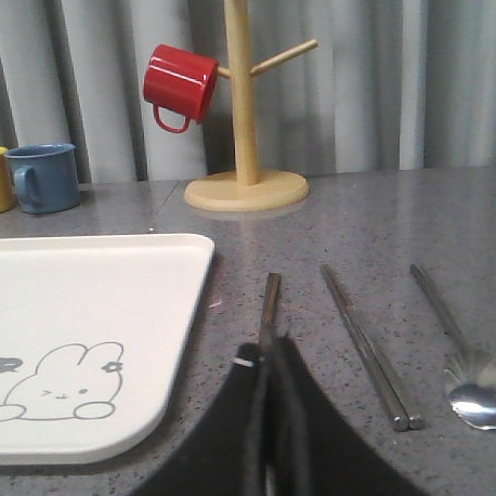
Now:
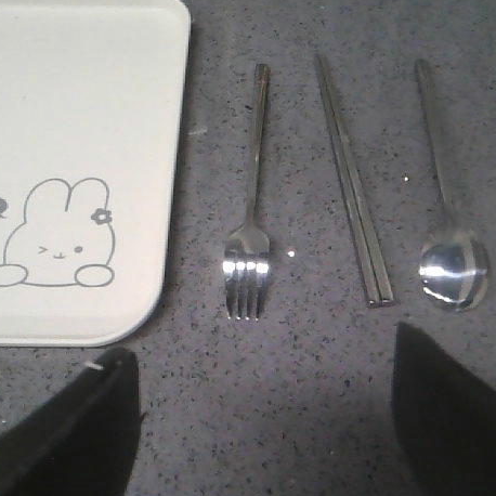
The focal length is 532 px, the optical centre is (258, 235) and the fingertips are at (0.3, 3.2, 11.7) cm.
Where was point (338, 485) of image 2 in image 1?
out of view
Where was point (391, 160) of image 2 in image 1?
[400, 323]
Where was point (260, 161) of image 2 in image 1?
[272, 325]
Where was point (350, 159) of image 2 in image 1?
[359, 320]
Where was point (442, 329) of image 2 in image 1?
[485, 448]
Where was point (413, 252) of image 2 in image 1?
[437, 386]
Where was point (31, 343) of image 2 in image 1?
[11, 461]
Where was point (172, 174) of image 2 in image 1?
[186, 336]
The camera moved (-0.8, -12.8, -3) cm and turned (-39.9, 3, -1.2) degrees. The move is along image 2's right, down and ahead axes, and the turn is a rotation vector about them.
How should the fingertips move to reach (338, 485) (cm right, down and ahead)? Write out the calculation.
Same point in image 1: out of view, so can't triangulate
Depth ~ 24.0 cm
Right of the camera = (x - centre x) * depth / focal length = (338 - 258) * 24.0 / 532 = 3.6 cm
Down from the camera = (y - centre y) * depth / focal length = (485 - 235) * 24.0 / 532 = 11.3 cm
From the fingertips = (right, down, depth) - fingertips = (3.6, 11.3, 24.0) - (0.3, 3.2, 11.7) = (3.3, 8.1, 12.3) cm
Would closing now pinch that exact spot? no
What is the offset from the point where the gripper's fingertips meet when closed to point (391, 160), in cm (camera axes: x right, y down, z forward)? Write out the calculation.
Same point in image 1: (400, 323)
Lens distortion: small
Corrected for the turn = (400, 323) rotated by (39.9, -3, 1.2) degrees = (390, -74)
Disparity in y = -74 - 160 = -234 px
Pixels from centre = -74 - 235 = -309 px
Depth = (focal length * move down - pixels from centre * move ahead) / disparity = (532 * (-12.8) - (-309) * (-3)) / (-234) = (-6809.6 - 927) / (-234) = -7736.6 / (-234) = 33.1 cm
Right of the camera = (x - centre x) * depth / focal length = (391 - 258) * 33.1 / 532 = 8.3 cm
Down from the camera = (y - centre y) * depth / focal length = (160 - 235) * 33.1 / 532 = -4.7 cm
From the fingertips = (right, down, depth) - fingertips = (8.3, -4.7, 33.1) - (0.3, 3.2, 11.7) = (8.0, -7.9, 21.4) cm
Would closing now pinch that exact spot? no
